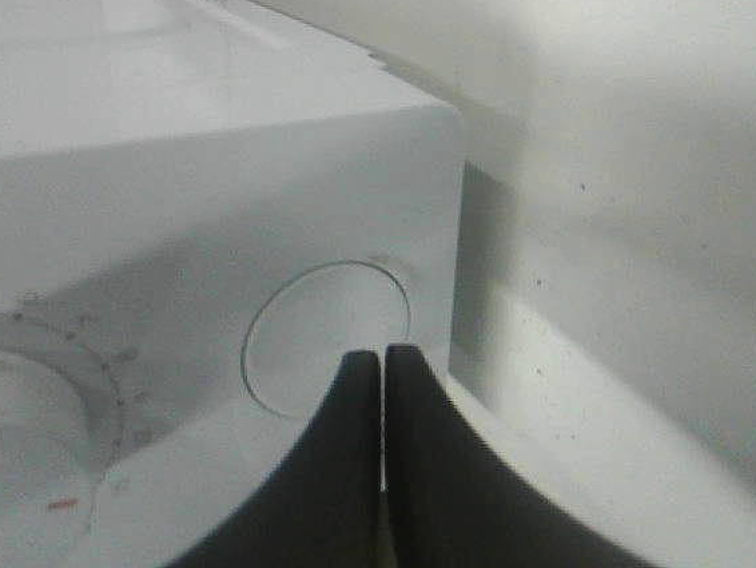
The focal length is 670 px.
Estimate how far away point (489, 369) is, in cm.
16.4
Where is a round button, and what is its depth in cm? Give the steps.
Location: (315, 329)
Endpoints: (248, 391), (392, 274)
Size in pixels = sqrt((392 - 248)**2 + (391 - 274)**2) = 186 px
Real size ~ 3.5 cm
Depth = focal length * real size / size in pixels = 670 * 3.5 / 186 = 12.6 cm
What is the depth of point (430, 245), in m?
0.131
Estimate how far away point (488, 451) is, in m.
0.083
